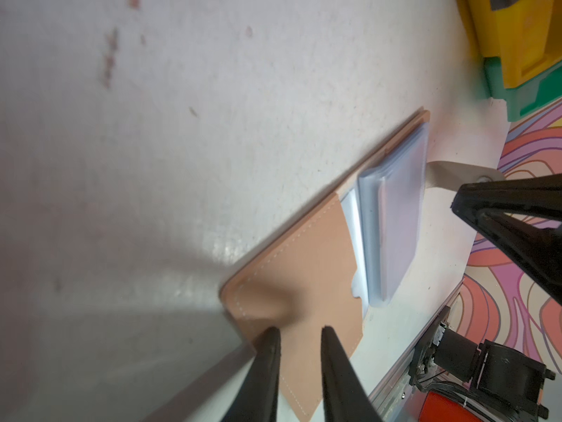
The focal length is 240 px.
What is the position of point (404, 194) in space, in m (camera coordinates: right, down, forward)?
(0.073, -0.009, 0.133)

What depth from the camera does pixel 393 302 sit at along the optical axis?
0.212 meters

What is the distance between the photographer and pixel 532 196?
11.3cm

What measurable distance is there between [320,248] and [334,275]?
0.073 feet

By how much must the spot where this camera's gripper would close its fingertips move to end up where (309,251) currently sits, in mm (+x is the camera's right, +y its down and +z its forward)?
(6, -34, 4)

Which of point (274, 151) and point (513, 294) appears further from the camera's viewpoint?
point (513, 294)

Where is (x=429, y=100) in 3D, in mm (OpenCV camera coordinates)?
(99, -69, 149)

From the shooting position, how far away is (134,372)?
0.066 m

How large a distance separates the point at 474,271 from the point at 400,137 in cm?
69.3

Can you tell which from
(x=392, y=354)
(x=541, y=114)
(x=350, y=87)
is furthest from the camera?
(x=541, y=114)

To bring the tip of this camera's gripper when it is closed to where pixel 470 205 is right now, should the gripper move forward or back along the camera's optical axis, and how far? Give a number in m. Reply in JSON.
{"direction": "forward", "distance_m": 0.038}

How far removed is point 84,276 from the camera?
0.053 meters

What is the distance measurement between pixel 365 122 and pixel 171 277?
94mm

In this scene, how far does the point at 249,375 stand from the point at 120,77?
2.97 inches

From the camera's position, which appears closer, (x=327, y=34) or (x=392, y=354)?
(x=327, y=34)

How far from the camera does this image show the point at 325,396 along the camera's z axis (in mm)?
84

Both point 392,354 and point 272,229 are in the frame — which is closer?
point 272,229

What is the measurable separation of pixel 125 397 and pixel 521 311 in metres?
0.812

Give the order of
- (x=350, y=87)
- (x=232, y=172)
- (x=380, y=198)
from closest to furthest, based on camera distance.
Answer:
(x=232, y=172) < (x=350, y=87) < (x=380, y=198)

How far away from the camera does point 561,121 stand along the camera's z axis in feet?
1.590

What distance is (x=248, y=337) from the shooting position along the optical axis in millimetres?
87

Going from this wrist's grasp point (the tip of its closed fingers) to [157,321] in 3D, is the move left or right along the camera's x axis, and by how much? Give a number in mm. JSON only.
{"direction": "left", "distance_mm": 40}

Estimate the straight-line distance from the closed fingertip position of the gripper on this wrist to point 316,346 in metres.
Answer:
0.032

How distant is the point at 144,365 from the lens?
6.8cm

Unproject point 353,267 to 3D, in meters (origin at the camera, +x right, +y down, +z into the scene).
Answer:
(0.041, 0.029, 0.129)

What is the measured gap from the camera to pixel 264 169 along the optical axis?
74mm
